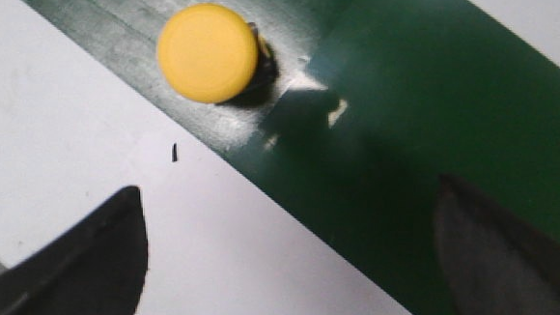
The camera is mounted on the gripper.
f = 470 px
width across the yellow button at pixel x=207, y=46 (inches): 1.3
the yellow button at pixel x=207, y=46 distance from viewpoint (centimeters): 15.5
